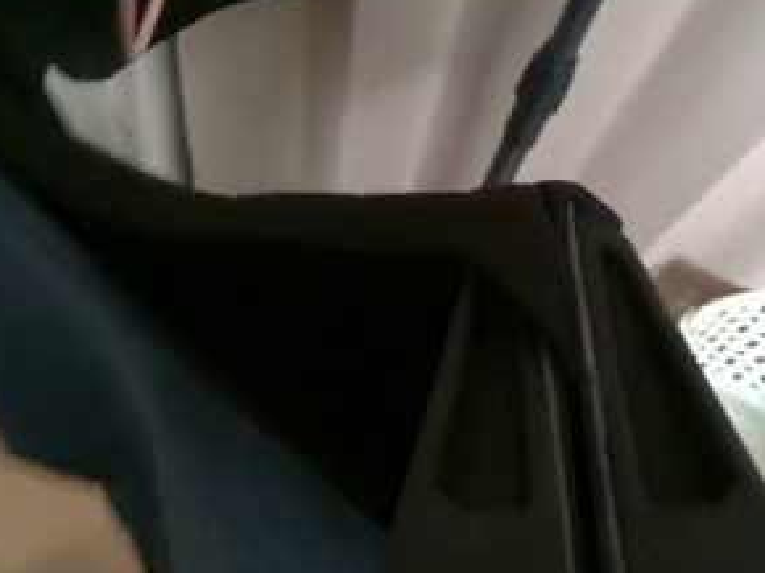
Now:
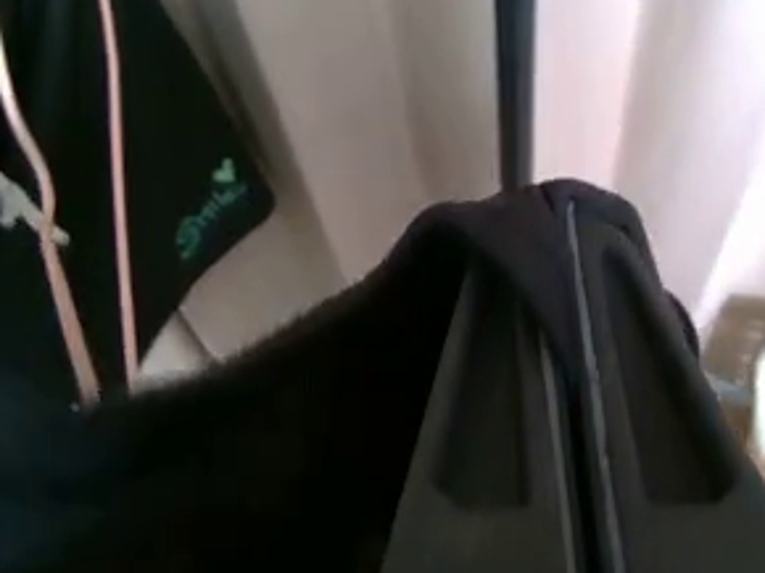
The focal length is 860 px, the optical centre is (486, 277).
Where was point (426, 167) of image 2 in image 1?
[469, 6]
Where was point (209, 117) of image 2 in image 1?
out of view
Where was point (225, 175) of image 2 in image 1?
out of view
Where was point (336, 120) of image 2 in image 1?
out of view
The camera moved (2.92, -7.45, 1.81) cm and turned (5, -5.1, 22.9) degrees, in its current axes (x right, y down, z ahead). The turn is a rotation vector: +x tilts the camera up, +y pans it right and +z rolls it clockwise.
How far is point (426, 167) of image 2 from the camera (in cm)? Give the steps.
Same point in image 1: (469, 6)
Lens distortion: small
Corrected for the turn = (469, 6) rotated by (-5, 5.1, -22.9) degrees = (456, 97)
Shift in y = 97 − 167 = -70 px
Pixels from centre = 97 − 277 = -180 px
Depth = (focal length × move down − pixels from centre × move ahead) / shift = (860 × (-7.45) − (-180) × 1.81) / (-70) = (-6407 − (-325.8)) / (-70) = -6081.2 / (-70) = 86.9 cm
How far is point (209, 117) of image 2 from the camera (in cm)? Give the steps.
Same point in image 1: out of view, so can't triangulate
Depth ≈ 67.3 cm
